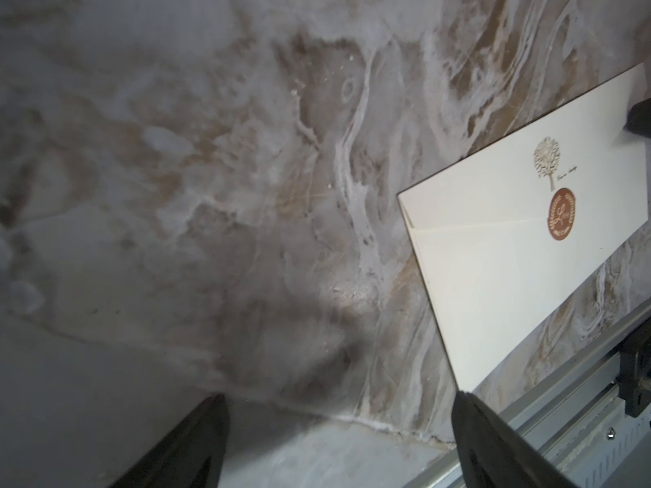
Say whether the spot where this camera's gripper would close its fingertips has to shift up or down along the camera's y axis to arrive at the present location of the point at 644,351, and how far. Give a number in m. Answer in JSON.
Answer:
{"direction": "down", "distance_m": 0.030}

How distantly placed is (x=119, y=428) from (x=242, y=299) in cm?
5.1

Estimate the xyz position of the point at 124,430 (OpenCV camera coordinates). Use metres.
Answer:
(-0.062, 0.055, 0.087)

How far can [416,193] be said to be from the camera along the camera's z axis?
0.121 metres

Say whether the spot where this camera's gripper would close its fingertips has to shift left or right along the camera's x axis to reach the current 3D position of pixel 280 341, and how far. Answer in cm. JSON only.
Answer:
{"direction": "left", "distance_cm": 2.2}

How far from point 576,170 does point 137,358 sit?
0.794 feet

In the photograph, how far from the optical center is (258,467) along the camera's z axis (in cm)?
10.4

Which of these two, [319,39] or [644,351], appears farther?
[644,351]

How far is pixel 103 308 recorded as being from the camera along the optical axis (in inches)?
3.26

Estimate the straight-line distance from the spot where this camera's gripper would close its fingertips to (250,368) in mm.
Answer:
35

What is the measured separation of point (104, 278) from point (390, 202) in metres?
0.101

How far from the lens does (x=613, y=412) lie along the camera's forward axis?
216 millimetres

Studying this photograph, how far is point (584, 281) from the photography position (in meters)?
0.180

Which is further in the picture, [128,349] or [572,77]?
[572,77]

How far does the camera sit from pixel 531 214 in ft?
0.498

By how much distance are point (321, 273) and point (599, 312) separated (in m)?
0.232

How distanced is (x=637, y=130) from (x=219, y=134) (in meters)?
0.260

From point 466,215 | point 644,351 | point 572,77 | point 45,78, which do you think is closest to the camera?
point 45,78

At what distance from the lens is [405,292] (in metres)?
0.123

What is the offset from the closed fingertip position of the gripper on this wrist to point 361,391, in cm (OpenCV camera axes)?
(1.1, 0.8, 2.6)

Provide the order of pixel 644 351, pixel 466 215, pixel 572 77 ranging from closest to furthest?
pixel 466 215 < pixel 572 77 < pixel 644 351

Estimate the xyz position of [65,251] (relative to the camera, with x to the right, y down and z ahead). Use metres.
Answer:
(-0.071, 0.002, 0.079)

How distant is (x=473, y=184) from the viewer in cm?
13.3

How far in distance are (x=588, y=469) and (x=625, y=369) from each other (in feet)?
0.281

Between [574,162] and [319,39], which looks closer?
[319,39]

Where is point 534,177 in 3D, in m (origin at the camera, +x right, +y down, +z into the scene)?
(0.119, -0.035, 0.150)

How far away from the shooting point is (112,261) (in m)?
0.083
